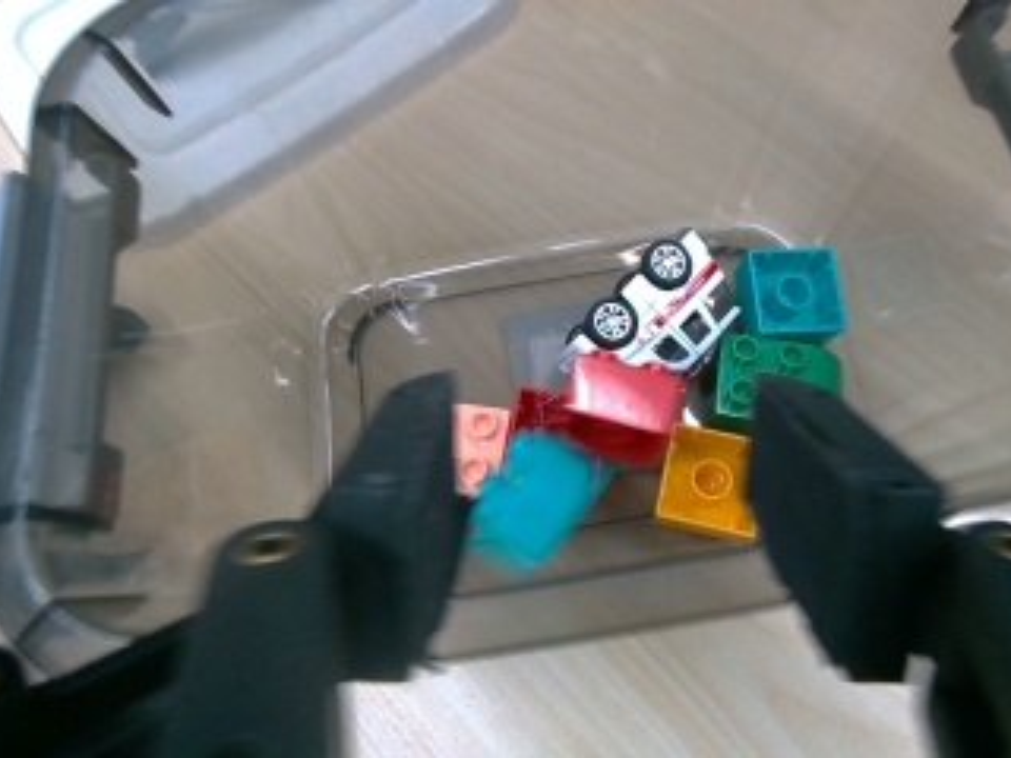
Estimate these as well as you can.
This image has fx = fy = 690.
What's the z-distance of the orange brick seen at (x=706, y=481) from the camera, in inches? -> The camera is 8.8 inches from the orange brick seen at (x=706, y=481).
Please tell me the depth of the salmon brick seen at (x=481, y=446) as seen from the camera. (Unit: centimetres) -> It's roughly 23.1 centimetres from the lens.
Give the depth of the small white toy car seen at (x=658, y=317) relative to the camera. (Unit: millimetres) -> I'd say 225 millimetres.
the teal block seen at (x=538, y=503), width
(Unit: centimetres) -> 3.1 centimetres wide.
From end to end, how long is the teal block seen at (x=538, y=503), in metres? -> Probably 0.045 metres.
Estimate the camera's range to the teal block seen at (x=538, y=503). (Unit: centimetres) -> 21.5 centimetres, roughly.
